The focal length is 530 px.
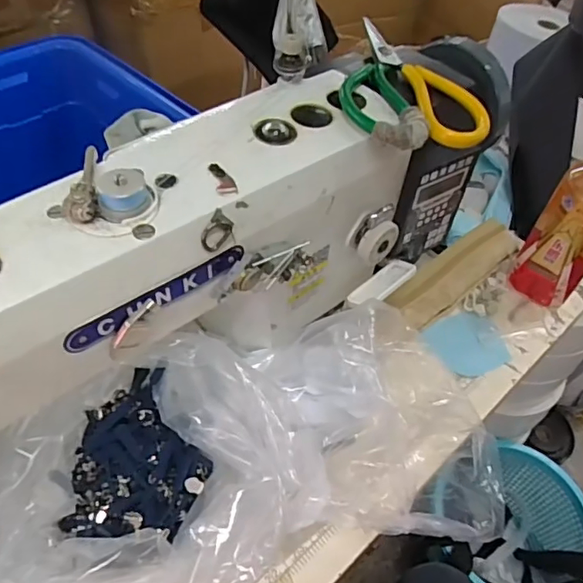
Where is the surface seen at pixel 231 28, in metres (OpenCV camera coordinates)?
(-0.068, -0.299, 0.602)

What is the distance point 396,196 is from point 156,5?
49.22 inches

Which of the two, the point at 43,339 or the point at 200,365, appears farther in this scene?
the point at 200,365

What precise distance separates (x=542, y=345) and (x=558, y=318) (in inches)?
1.73

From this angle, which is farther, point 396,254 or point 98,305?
point 396,254

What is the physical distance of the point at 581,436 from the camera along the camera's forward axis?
3.818ft

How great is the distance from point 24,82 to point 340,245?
0.968 meters

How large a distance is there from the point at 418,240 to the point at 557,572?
2.308ft

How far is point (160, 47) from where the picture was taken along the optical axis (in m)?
1.465

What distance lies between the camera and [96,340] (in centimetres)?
29.8

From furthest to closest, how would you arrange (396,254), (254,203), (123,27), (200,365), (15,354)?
(123,27) > (396,254) > (200,365) > (254,203) > (15,354)

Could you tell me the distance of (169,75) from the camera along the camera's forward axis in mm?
1517

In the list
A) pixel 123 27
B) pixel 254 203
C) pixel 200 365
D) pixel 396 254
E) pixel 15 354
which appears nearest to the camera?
pixel 15 354

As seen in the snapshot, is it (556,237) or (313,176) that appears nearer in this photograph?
(313,176)

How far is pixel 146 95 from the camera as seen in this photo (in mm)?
1057

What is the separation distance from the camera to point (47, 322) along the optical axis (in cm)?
27.1

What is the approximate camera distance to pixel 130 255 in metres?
0.288

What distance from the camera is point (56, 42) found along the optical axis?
105.3 cm

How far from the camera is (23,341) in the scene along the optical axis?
0.878 feet

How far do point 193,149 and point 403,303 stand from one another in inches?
11.60

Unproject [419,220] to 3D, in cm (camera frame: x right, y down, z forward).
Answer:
(11.2, -6.2, 46.7)

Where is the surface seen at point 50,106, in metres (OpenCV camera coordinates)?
(-0.524, -0.403, 1.152)

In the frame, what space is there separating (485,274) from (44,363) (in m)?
0.435
